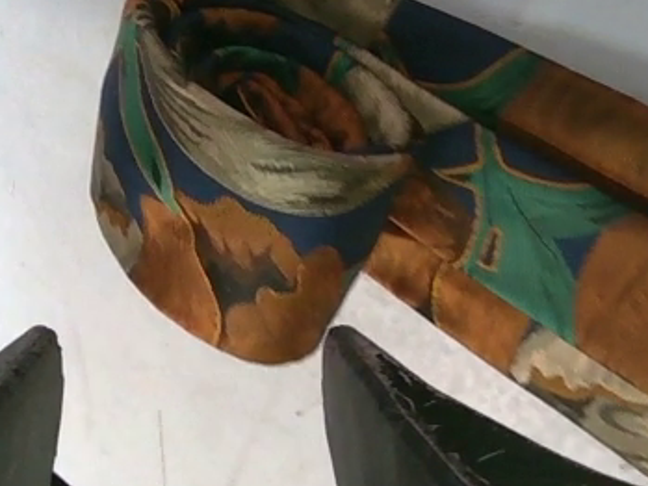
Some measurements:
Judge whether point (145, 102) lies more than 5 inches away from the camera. yes
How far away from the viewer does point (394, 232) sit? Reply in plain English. 8.0 inches, roughly.
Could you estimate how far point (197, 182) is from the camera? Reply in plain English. I'd estimate 6.3 inches.
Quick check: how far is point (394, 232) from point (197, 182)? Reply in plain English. About 2.4 inches.
